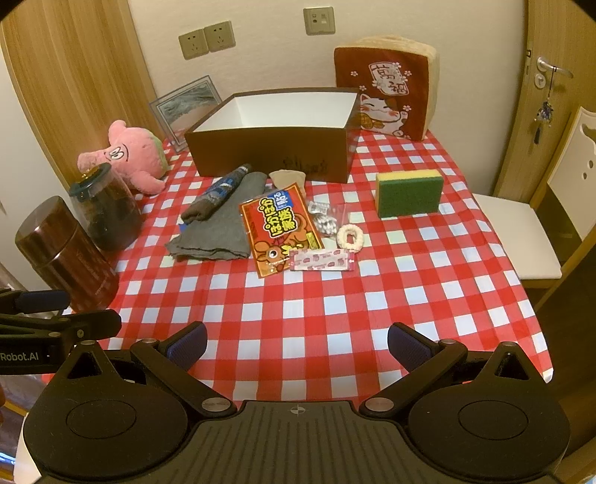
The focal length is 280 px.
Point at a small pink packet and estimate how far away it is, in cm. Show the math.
Location: (322, 260)
Edge pixels: (289, 260), (352, 260)
Size in the image = 352 - 289 = 63 px
Physical size ≈ 9.0 cm
Depth = focal length * physical size / size in the image = 280 * 9.0 / 63 = 40.0 cm
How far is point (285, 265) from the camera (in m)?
0.407
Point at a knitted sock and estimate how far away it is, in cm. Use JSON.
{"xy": [216, 197], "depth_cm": 45.5}
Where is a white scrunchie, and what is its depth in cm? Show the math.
Location: (350, 236)
Edge pixels: (336, 235), (364, 240)
Size in the image = sqrt((364 - 336)^2 + (240 - 235)^2) = 28 px
Physical size ≈ 4.2 cm
Depth = focal length * physical size / size in the image = 280 * 4.2 / 28 = 42.0 cm
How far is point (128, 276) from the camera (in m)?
0.444
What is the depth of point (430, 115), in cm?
59.3
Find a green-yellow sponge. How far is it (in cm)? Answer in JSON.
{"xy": [408, 194], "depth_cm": 41.7}
